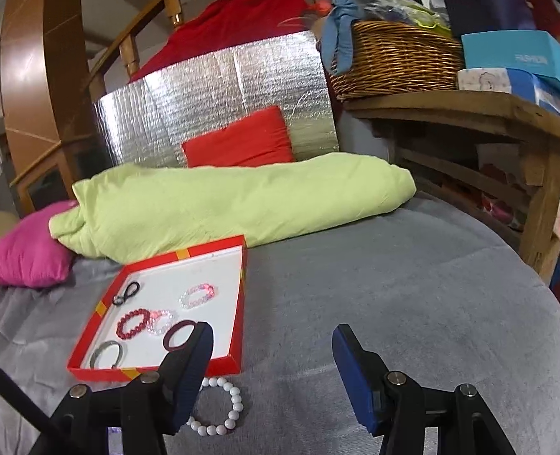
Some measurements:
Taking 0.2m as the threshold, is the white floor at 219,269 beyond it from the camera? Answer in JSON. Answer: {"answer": true}
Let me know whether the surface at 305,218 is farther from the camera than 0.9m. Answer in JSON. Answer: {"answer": false}
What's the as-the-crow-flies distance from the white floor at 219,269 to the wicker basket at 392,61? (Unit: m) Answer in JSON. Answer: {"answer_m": 0.649}
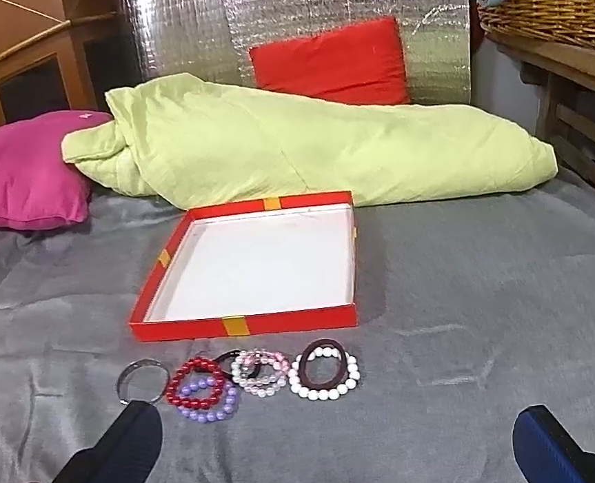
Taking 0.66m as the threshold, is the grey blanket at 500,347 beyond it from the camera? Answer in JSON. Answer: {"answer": false}
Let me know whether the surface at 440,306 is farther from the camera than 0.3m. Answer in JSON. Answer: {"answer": true}
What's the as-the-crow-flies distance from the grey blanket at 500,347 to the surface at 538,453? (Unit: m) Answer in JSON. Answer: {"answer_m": 0.325}
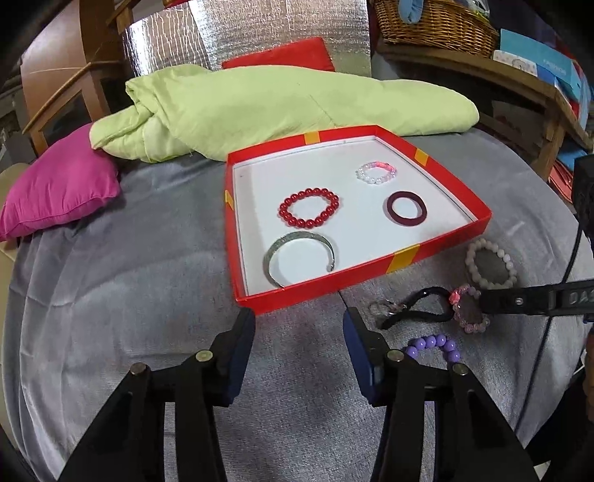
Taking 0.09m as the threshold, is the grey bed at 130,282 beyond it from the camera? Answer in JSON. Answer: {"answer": true}
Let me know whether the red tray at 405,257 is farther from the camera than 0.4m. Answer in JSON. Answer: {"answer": false}
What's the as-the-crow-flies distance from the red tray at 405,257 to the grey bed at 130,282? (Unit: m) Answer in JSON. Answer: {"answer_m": 0.288}
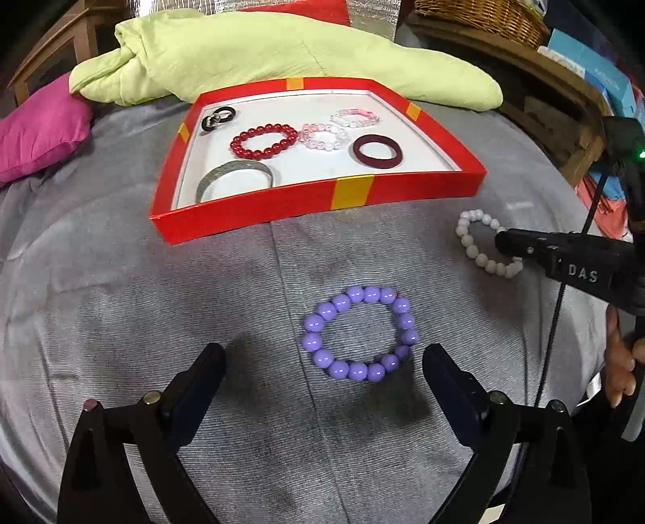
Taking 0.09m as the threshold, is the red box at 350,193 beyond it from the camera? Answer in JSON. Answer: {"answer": true}
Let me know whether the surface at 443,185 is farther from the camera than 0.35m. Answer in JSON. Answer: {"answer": false}
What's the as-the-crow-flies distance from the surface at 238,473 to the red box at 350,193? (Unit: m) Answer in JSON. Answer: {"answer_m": 0.177}
